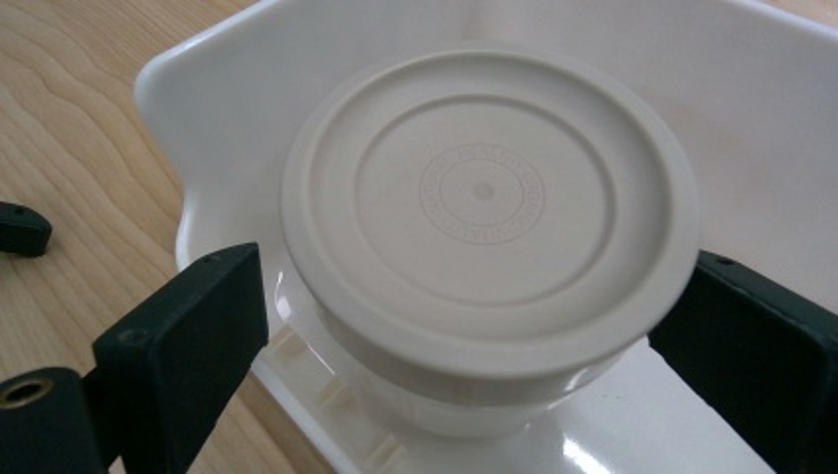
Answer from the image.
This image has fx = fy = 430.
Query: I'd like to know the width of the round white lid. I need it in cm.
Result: 7.5cm
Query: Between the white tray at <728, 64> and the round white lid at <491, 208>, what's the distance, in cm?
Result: 9.0cm
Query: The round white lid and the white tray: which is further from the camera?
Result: the white tray
